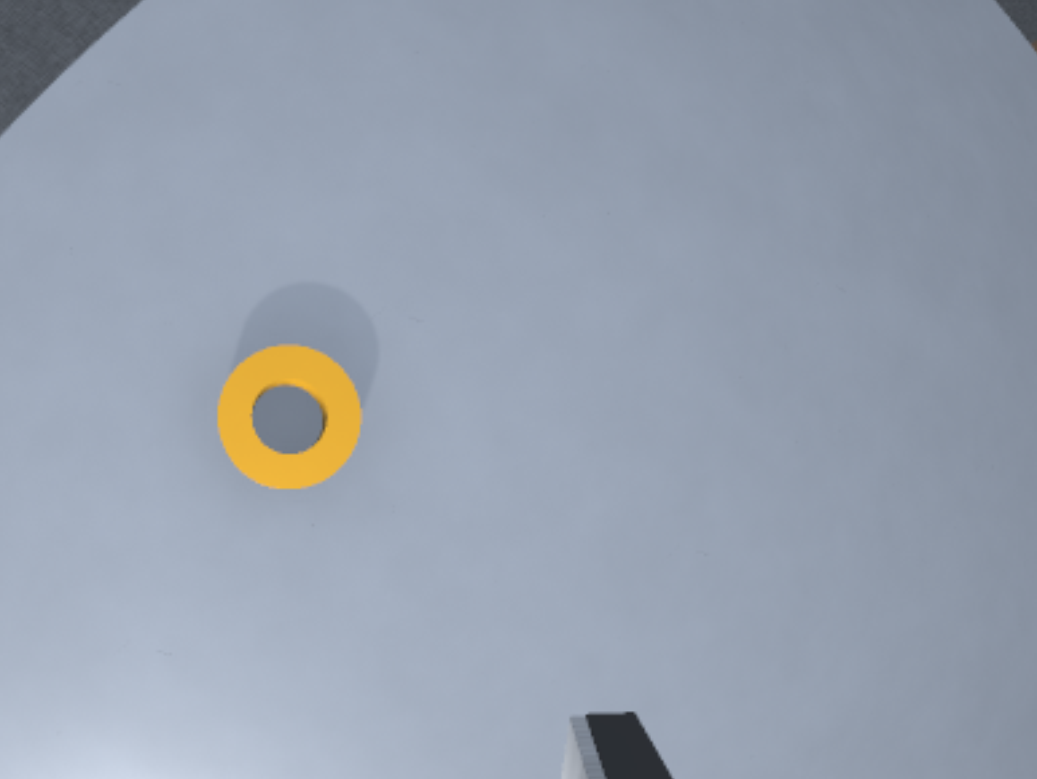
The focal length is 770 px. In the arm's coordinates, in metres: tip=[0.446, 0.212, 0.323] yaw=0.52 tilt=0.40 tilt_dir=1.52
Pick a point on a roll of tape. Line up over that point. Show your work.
Roll of tape: at (288, 372)
Spot straight below the gripper: (237, 569)
Error right in the picture: about 0.018 m
Error up in the picture: about 0.085 m
Picture right, in the arm's axes = (cos(yaw), sin(yaw)) = (cos(0.52), sin(0.52)) = (0.868, 0.497)
Picture up, in the arm's axes = (-sin(yaw), cos(yaw)) = (-0.497, 0.868)
Move = error right * picture right + error up * picture up = 0.018 * (0.868, 0.497) + 0.085 * (-0.497, 0.868) = (-0.027, 0.083) m
Target = tip + move = (0.446, 0.212) + (-0.027, 0.083) = (0.419, 0.295) m
Distance to move = sqrt((-0.027)^2 + 0.083^2) = 0.087 m
Lined up before the move (within 0.02 m)? 0.087 >= 0.02, so no
